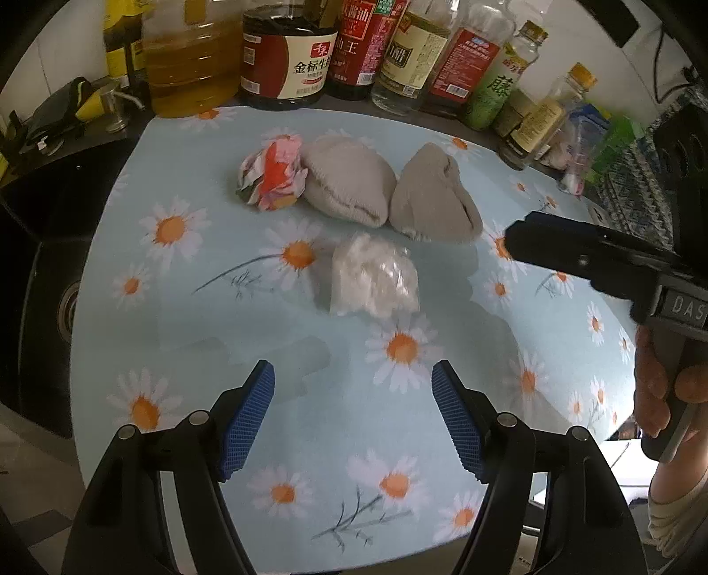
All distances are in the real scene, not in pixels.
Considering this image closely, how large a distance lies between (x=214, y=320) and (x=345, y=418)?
10.7cm

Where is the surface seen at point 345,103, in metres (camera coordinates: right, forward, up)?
(-0.012, 0.272, 0.233)

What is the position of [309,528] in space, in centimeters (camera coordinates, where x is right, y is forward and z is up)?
(-3.0, 13.1, -15.5)

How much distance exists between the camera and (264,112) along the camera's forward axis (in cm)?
23.7

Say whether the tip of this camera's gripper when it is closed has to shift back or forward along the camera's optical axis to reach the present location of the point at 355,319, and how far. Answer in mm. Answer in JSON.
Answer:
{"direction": "forward", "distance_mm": 57}

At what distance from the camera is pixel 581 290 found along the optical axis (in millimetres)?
278

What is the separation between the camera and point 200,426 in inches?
2.66

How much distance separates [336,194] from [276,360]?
0.113 m

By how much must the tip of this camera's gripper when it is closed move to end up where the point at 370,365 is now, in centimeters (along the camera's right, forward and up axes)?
(1.0, 4.9, -1.2)

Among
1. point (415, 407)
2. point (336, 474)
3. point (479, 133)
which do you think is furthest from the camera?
point (479, 133)

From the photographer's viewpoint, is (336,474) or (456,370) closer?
(336,474)

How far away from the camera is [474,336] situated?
0.208m

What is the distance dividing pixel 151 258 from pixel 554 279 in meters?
0.404

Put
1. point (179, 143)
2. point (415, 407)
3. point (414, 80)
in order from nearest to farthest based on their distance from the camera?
point (415, 407), point (179, 143), point (414, 80)

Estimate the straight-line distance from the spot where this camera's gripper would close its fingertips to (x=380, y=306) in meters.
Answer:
0.048

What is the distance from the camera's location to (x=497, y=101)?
0.888ft

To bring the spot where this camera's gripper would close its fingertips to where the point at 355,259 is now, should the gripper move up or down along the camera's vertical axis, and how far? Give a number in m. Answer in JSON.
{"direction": "up", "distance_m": 0.055}

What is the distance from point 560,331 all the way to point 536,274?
7.0 centimetres

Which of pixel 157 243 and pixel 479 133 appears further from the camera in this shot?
pixel 479 133

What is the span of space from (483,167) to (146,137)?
0.401m

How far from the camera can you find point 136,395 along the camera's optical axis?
13.0cm

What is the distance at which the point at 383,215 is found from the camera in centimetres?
17.7

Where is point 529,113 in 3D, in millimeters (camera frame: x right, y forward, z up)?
(233, 249, 243)

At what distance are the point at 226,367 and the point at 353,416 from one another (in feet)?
0.285

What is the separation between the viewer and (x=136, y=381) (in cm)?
13.3

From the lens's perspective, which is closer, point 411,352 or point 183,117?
point 411,352

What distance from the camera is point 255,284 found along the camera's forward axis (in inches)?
7.00
